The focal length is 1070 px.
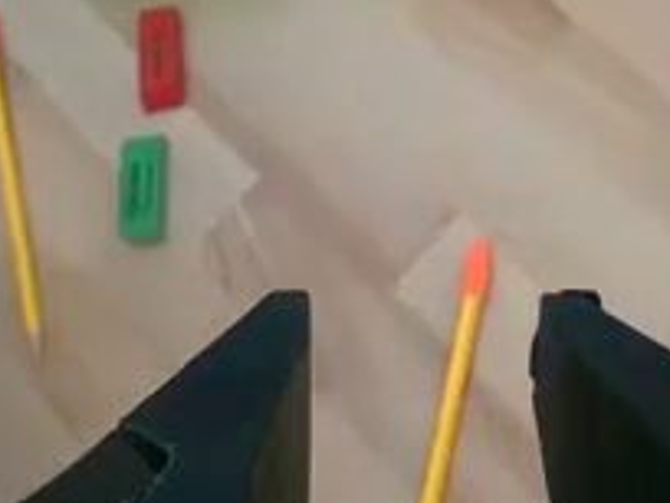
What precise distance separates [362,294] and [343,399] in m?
0.043

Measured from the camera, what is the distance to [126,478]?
68 millimetres

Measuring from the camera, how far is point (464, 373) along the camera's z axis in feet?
1.387

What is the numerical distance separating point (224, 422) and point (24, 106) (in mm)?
474

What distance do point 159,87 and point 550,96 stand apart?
0.179m

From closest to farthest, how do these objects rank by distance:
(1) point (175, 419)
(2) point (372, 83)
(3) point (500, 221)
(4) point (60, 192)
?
(1) point (175, 419) < (3) point (500, 221) < (2) point (372, 83) < (4) point (60, 192)

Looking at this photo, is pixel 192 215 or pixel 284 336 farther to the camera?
pixel 192 215

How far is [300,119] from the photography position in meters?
0.471

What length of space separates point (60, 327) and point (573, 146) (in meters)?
0.241

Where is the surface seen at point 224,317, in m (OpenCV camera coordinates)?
(-0.047, 0.028, 0.463)

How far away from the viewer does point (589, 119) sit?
0.431m

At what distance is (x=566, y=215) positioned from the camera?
0.426m

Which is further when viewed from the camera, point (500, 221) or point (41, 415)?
point (41, 415)

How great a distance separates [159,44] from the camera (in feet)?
1.630

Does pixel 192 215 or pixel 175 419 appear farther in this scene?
pixel 192 215

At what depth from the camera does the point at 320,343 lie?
0.447m

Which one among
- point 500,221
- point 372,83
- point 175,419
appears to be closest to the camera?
point 175,419

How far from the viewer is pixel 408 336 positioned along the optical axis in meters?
0.436

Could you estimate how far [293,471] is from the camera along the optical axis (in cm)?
9.0

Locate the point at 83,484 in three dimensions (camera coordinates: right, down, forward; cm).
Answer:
(-1.6, 1.4, 6.8)

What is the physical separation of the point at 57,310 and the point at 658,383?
0.433 m

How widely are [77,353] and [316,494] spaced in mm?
129

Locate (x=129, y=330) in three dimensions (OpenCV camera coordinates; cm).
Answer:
(-9.1, 3.4, 47.7)
